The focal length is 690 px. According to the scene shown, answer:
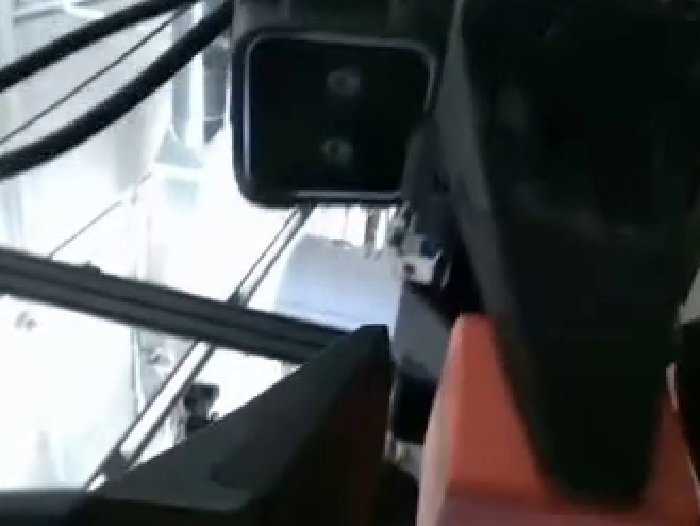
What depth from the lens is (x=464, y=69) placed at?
0.360 feet

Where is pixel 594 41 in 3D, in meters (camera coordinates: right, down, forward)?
(0.040, -0.036, 0.107)

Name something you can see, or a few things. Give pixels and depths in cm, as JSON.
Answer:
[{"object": "red block", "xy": [537, 478], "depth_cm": 8.0}]

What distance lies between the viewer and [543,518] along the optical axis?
79mm

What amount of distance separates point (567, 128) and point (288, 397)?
0.182 ft

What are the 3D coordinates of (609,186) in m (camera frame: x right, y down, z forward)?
(0.036, -0.010, 0.090)

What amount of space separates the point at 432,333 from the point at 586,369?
0.075 metres

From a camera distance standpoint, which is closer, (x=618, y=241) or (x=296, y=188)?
(x=618, y=241)

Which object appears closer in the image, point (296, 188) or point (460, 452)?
point (460, 452)

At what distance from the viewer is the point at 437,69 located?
159 millimetres

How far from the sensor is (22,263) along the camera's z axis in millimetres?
629

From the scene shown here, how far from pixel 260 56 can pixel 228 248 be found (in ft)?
14.106

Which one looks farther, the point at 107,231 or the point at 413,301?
the point at 107,231

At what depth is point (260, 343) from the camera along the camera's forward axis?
62.2 centimetres

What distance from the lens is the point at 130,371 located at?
498.0cm

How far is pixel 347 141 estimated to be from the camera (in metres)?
0.174

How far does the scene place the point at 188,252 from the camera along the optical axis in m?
4.418

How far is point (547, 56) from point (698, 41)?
0.083 ft
